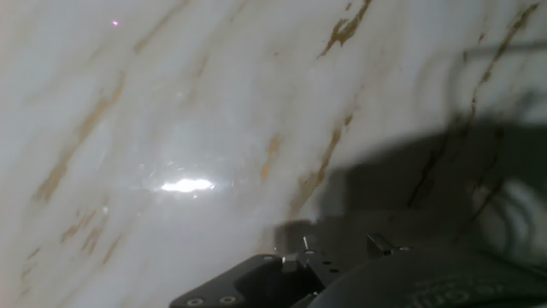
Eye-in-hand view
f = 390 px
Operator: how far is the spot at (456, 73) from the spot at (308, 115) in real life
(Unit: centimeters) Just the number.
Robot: 14.5
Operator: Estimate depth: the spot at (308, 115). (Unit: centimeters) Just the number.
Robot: 34.9
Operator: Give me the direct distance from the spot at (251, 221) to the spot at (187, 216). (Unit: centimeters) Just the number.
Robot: 5.6
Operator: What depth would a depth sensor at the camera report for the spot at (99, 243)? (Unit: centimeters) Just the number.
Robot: 33.0
